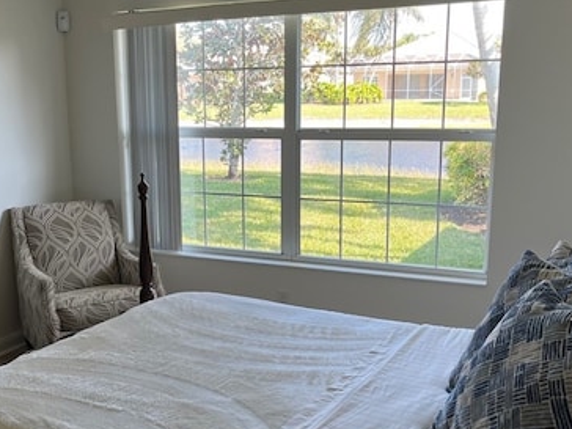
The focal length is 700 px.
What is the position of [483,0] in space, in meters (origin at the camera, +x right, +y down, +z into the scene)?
(0.97, -1.06, 3.68)

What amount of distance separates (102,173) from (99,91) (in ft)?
1.77

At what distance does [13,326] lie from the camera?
4360mm

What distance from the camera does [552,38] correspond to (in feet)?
11.9

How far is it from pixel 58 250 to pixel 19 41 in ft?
4.34

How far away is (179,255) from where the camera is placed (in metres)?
4.63

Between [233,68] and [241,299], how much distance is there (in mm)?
1849

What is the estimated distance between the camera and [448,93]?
396 cm

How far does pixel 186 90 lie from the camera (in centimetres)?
454

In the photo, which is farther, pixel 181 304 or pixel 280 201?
pixel 280 201

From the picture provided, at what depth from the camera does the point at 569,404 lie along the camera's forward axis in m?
1.52

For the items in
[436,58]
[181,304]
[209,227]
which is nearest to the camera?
[181,304]

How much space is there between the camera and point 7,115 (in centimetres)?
424

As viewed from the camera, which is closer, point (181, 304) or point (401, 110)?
point (181, 304)

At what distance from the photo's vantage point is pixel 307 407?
1996 mm

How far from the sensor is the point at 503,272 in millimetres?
3866

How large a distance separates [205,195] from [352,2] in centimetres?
153

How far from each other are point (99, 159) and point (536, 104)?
2697mm

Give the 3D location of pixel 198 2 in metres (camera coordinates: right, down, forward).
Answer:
(-0.53, -1.27, 4.25)

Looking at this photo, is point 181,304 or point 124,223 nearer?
point 181,304

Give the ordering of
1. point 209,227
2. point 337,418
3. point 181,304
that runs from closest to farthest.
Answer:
point 337,418 < point 181,304 < point 209,227

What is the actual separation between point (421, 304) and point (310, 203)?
897 mm

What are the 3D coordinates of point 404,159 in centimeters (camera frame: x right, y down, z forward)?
(67, -31, 411)
